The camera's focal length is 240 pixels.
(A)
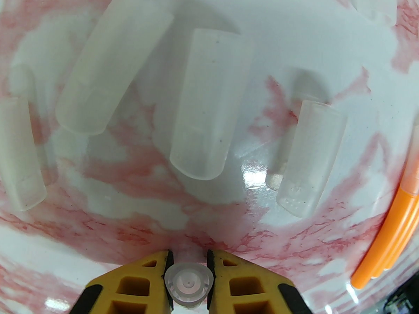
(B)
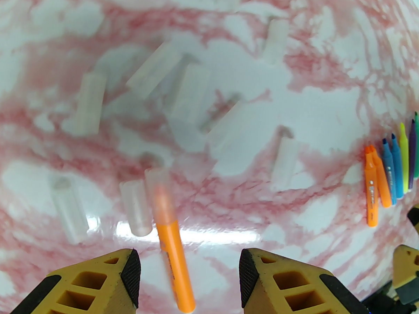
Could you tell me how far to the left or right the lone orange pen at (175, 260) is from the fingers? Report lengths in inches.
0.1in left, more or less.
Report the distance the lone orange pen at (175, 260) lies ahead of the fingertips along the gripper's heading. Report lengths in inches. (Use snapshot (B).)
Around 1.4in forward.
